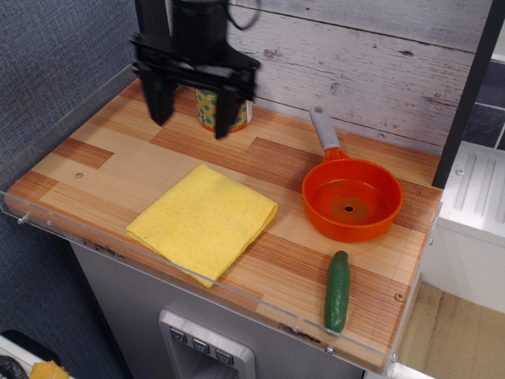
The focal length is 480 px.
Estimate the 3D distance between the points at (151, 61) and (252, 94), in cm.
8.2
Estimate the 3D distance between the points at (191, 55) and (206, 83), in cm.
2.6
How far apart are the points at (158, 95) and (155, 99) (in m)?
0.004
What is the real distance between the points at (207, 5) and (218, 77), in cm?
6.1
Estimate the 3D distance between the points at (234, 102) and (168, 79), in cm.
5.8
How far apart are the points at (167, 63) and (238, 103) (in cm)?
6.7
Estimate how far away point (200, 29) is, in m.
0.33
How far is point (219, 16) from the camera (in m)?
0.35
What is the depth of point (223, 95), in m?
0.35
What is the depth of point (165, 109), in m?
0.40
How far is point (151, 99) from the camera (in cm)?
37.8
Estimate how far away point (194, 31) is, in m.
0.33
